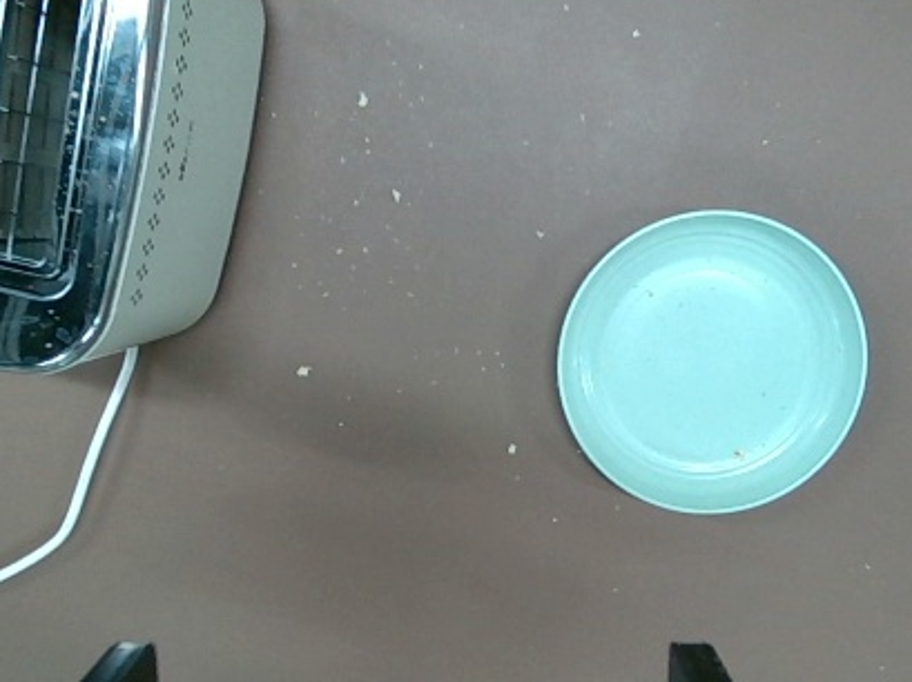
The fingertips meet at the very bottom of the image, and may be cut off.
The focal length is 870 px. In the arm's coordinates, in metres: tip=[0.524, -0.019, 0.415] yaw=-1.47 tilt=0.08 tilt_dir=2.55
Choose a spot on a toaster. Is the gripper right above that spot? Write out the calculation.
Toaster: at (18, 105)
Going straight down, the gripper lands at: (488, 333)
Gap right in the image: about -0.217 m
Gap up in the image: about 0.137 m
Image right, in the arm's axes = (cos(yaw), sin(yaw)) = (cos(-1.47), sin(-1.47)) = (0.101, -0.995)
Image up, in the arm's axes = (-sin(yaw), cos(yaw)) = (0.995, 0.101)
Move = gap right * image right + gap up * image up = -0.217 * (0.101, -0.995) + 0.137 * (0.995, 0.101) = (0.114, 0.230) m
Goal = tip + move = (0.524, -0.019) + (0.114, 0.230) = (0.638, 0.211) m
Distance to move = sqrt(0.114^2 + 0.230^2) = 0.257 m
Lined up (within 0.02 m)? 0.257 >= 0.02, so no
